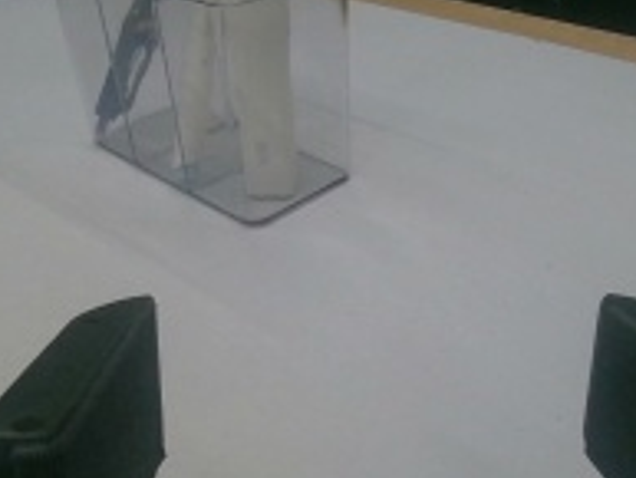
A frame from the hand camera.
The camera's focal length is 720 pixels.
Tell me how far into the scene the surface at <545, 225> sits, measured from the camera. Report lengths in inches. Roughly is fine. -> 11in
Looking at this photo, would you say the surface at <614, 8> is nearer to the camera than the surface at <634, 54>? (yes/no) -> no
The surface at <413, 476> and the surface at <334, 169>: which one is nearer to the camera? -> the surface at <413, 476>
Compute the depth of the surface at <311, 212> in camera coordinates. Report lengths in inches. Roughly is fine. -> 12in
